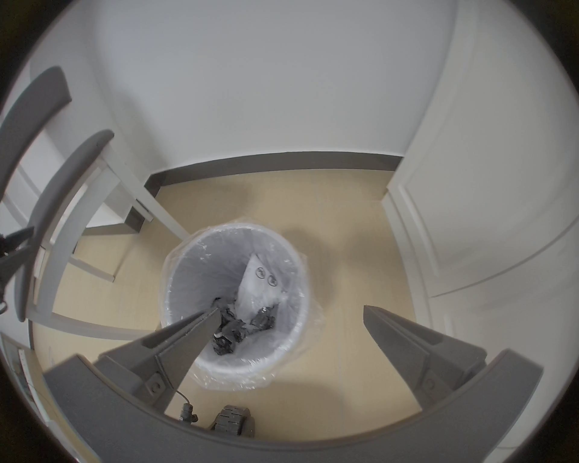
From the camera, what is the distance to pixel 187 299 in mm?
228

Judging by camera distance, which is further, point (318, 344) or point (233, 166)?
point (233, 166)

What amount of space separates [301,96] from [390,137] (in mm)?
403

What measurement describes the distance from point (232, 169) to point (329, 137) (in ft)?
1.43

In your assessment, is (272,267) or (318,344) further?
(318,344)

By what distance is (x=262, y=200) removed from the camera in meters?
0.60

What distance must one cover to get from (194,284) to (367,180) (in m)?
0.73

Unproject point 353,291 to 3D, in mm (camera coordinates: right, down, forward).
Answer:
(188, 172, 425)

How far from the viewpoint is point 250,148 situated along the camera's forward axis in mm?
577

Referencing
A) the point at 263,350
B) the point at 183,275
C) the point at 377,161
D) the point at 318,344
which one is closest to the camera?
the point at 263,350

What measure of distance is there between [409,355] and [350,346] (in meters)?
0.41

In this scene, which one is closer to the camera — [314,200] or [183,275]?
[183,275]

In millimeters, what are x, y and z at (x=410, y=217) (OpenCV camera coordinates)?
(360, -44, 391)

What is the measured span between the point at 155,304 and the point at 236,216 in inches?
17.03

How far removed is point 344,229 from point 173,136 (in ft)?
2.48

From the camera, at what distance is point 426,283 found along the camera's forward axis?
0.33 meters

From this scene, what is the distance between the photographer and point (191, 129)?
46.4cm

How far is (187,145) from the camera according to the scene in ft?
1.70

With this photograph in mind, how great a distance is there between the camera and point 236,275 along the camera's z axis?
0.30 meters

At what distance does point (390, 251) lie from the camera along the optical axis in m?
0.48

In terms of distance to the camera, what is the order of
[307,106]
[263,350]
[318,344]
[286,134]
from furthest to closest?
[286,134], [307,106], [318,344], [263,350]

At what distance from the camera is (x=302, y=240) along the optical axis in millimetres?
510

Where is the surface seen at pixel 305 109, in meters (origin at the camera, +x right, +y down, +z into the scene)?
(0.054, -0.421, 0.450)
